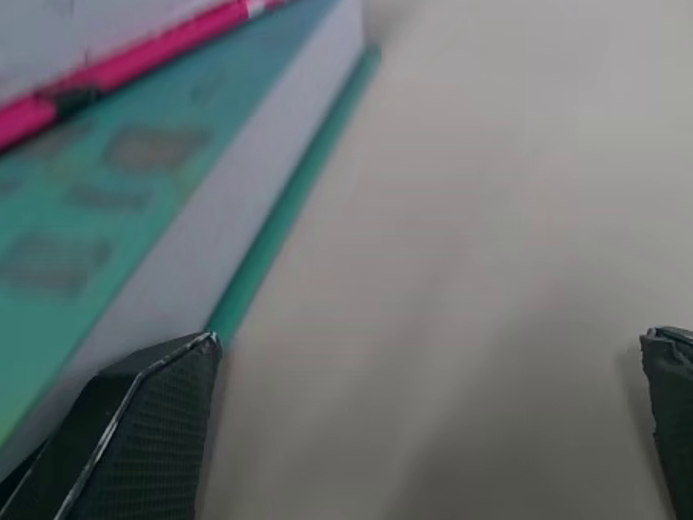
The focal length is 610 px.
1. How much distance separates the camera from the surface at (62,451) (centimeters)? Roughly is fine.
~6 centimeters.
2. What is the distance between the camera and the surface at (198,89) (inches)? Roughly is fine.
~5 inches.
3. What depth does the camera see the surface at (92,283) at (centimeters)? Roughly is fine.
~8 centimeters.
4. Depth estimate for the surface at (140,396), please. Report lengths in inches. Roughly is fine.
~3 inches.
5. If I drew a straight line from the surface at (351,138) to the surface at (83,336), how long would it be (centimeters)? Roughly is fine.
~10 centimeters.
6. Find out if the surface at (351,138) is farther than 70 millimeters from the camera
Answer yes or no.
Yes.
